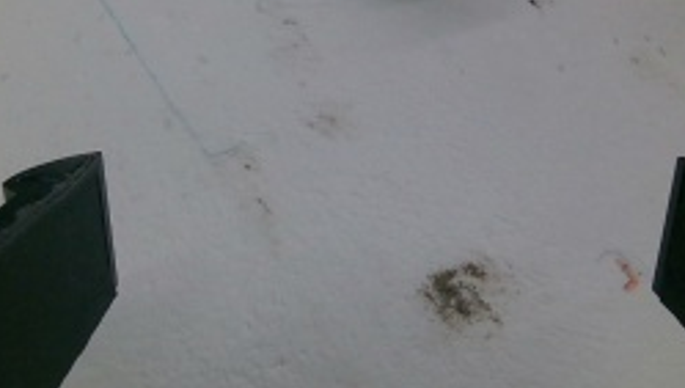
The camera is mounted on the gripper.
What's the range from the camera to the spot at (411, 42) (mm)? Digits only. 242
What's the range from the camera to the spot at (584, 339) (mm)? Digits only. 175
What's the range from the camera to the spot at (680, 42) (mm)? Digits only. 268
What's the range from the camera to the spot at (515, 163) (mm)? Digits only. 210
What's the range from the camera to the spot at (34, 268) (mm)? Digits only. 72
What's the range from the camera to the spot at (463, 370) (mm)? Digits only. 165
How far is the spot at (515, 163) from the spot at (584, 339) (mm)? Digits only. 64
